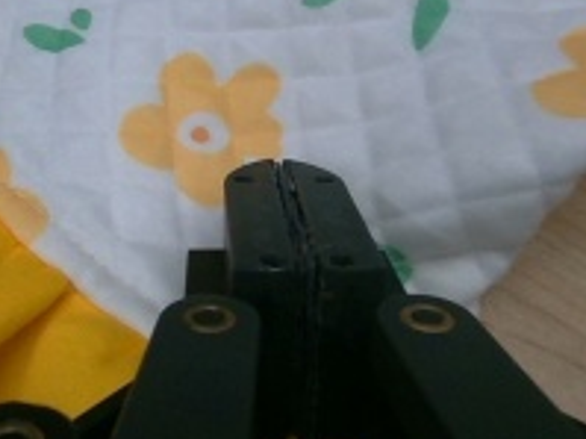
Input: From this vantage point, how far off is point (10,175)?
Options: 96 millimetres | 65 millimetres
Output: 96 millimetres
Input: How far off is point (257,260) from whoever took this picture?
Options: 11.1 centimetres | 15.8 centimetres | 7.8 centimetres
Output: 7.8 centimetres
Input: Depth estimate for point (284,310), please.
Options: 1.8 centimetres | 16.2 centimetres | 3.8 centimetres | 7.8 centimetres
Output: 7.8 centimetres
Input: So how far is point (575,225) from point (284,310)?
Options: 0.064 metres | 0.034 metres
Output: 0.064 metres
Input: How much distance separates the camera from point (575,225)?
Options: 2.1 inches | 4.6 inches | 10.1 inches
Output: 4.6 inches
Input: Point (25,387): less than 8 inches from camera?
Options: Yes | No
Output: Yes
